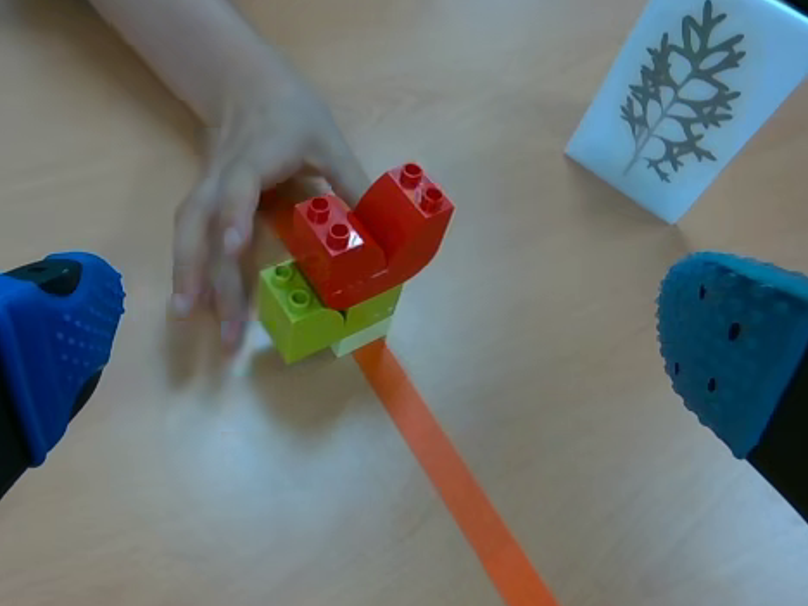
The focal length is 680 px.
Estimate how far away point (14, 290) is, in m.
0.089
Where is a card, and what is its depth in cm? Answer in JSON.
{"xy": [717, 52], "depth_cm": 38.3}
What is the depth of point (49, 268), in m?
0.099
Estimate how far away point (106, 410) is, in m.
0.323
